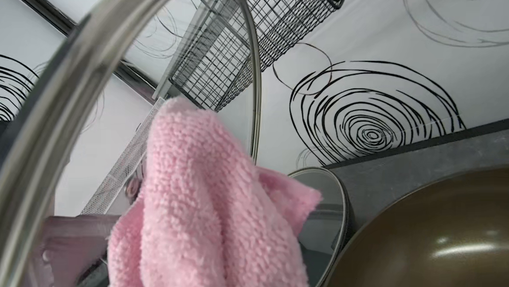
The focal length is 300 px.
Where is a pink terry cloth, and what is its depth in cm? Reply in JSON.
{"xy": [208, 272], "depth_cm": 8.1}
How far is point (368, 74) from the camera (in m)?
0.505
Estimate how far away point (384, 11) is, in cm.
41.4
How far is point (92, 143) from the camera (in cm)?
80.2
